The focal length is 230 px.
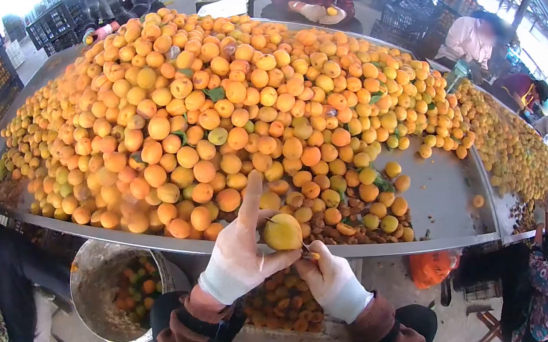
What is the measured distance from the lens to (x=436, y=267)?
2.211 ft

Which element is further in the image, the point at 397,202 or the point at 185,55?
the point at 397,202

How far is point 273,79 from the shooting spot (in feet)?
1.672

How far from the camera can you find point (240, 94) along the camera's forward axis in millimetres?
466

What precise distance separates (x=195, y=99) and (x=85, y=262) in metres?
0.553

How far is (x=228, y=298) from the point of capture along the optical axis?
0.826 feet

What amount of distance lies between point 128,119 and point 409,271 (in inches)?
44.21

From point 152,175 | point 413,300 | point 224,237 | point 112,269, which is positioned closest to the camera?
point 224,237

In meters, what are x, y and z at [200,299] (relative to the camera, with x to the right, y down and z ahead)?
(-0.095, 0.165, 0.257)

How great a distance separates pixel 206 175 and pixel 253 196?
0.219 m

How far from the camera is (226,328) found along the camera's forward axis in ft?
0.896

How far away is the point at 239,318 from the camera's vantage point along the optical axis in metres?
0.304

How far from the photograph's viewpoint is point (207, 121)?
0.441m

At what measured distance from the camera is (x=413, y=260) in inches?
32.07

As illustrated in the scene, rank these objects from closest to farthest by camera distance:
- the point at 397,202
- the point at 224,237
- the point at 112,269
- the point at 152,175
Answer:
the point at 224,237 → the point at 152,175 → the point at 397,202 → the point at 112,269

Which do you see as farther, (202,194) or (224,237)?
(202,194)

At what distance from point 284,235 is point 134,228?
1.043 ft

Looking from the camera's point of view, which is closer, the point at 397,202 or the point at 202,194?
the point at 202,194

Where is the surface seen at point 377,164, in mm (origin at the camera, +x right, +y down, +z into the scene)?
(306, -23, 637)

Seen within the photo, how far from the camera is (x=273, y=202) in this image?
1.609 ft

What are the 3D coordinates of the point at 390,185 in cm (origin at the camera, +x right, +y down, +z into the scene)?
(29.2, 3.2, 53.0)

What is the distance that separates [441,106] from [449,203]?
343 mm

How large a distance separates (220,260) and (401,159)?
644mm
